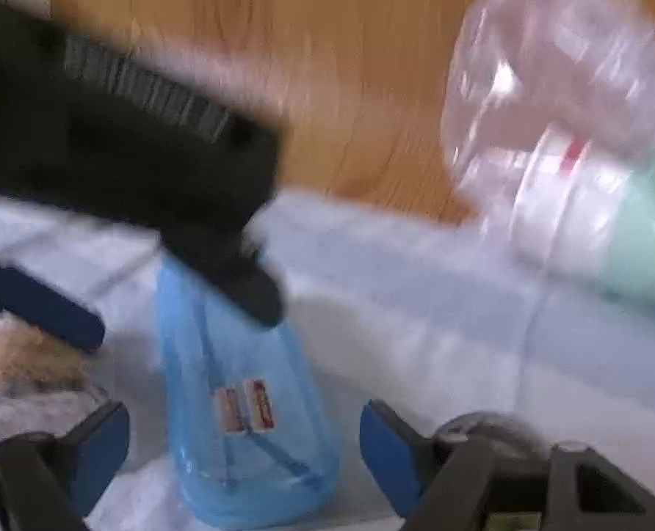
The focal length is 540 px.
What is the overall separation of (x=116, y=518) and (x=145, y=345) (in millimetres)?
90

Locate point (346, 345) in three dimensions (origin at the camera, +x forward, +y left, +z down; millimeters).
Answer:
(235, -9, 34)

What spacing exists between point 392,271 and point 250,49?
266 millimetres

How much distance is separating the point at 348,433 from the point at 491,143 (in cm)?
18.8

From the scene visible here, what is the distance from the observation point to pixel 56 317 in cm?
17.0

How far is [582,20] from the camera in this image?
26.2 centimetres

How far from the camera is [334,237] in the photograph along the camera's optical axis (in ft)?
1.068

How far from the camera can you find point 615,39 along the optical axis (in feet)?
0.836

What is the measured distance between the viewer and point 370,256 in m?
0.308

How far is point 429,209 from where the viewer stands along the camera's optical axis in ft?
1.307

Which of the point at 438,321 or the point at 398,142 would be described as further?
the point at 398,142

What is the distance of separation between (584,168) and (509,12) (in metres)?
0.098

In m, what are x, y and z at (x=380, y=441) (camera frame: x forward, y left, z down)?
(0.110, -0.012, 0.036)

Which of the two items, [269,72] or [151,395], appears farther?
[269,72]

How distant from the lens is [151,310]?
24.7cm

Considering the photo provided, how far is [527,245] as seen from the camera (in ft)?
1.001

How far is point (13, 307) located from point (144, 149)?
106 mm

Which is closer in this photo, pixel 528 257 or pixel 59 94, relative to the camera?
pixel 59 94

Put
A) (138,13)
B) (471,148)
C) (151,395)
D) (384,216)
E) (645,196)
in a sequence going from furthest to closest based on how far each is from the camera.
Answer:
(138,13) → (384,216) → (471,148) → (645,196) → (151,395)

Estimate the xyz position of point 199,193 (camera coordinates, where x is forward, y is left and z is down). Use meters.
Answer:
(0.096, 0.023, -0.013)

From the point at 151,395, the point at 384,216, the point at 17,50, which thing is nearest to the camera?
the point at 17,50

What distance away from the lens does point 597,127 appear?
265 mm
